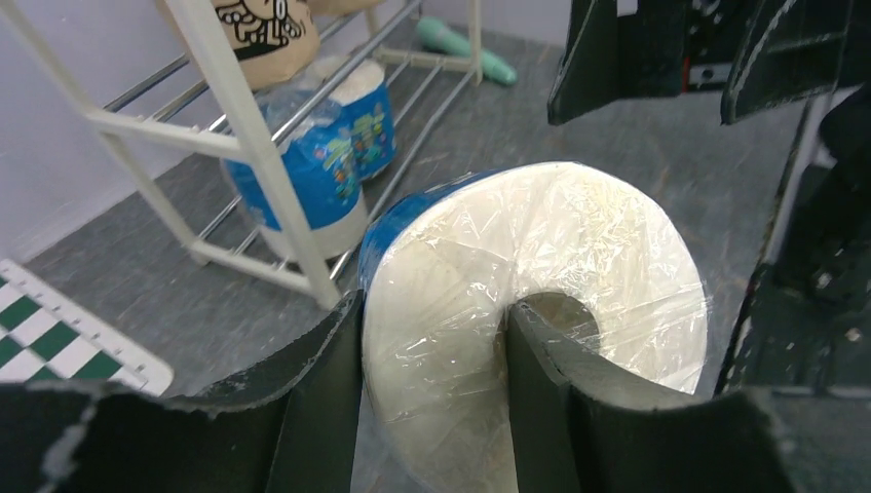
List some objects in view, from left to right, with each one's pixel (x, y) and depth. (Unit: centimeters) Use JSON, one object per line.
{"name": "green checkered board", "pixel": [44, 335], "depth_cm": 45.2}
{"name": "white metal rack", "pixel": [243, 135], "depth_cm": 28.9}
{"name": "brown paper bag", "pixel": [271, 40], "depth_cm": 32.3}
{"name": "blue and white package", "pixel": [317, 157], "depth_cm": 37.4}
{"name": "blue and white package", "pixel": [363, 96], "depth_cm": 46.0}
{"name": "green bottle", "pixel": [432, 32], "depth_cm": 76.4}

